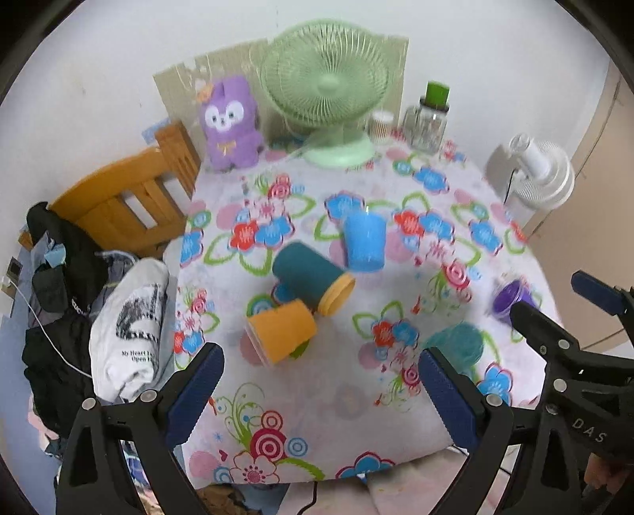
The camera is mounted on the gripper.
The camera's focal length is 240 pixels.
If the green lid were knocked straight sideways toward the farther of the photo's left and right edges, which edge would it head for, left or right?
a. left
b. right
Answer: a.
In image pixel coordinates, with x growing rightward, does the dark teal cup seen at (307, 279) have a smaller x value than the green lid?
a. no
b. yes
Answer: b.
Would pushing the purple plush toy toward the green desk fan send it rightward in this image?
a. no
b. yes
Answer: b.
